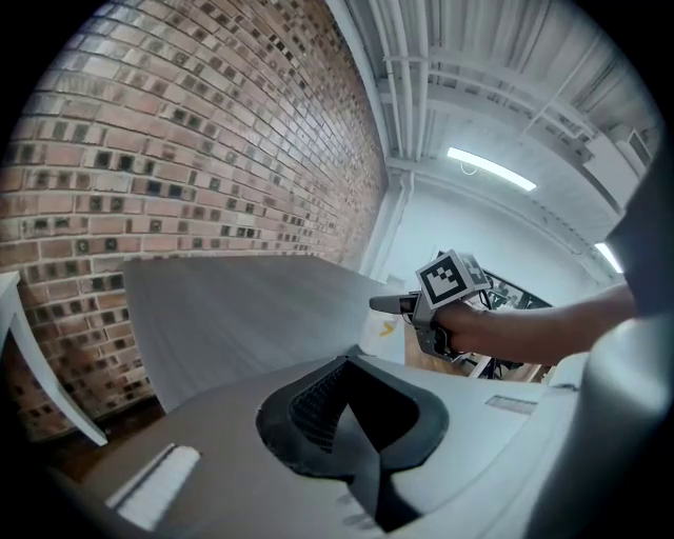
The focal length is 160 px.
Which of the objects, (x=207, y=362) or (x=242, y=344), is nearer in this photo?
(x=207, y=362)

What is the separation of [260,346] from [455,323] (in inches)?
12.74

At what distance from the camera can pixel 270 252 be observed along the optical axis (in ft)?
2.92

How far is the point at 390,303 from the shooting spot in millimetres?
265

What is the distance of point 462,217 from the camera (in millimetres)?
2500

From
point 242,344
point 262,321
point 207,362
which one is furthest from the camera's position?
point 262,321

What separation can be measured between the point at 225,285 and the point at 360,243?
2351 mm

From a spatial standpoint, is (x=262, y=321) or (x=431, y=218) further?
(x=431, y=218)

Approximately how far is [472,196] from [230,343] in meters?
3.13

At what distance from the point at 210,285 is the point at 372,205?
8.167 feet

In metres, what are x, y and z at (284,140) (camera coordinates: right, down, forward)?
(-0.282, -0.660, 0.639)

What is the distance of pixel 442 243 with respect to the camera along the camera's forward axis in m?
2.68

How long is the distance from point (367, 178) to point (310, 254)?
1257 millimetres

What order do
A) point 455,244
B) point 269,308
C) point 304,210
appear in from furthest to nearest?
point 455,244 > point 304,210 > point 269,308

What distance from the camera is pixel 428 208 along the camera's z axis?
270.1cm

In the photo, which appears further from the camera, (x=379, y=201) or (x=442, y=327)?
(x=379, y=201)

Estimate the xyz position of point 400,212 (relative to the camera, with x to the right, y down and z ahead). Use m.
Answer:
(1.128, -1.120, 2.783)

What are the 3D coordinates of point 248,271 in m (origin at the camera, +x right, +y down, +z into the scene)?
(-0.361, -0.001, 0.566)

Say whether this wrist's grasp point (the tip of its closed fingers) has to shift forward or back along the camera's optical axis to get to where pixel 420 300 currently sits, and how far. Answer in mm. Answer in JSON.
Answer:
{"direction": "forward", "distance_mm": 105}

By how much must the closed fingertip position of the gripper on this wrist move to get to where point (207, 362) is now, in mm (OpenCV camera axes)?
(-213, 88, 72)

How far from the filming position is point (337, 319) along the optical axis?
1.495 feet

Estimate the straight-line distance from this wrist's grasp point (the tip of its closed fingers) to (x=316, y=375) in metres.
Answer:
0.04

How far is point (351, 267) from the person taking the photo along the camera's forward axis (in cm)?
263.8

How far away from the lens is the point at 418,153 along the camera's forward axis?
1.88m

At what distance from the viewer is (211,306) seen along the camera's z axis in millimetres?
300

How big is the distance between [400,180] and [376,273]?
1.76m

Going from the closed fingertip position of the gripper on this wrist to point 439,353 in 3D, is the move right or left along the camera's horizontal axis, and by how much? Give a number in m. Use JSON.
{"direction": "right", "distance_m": 0.143}
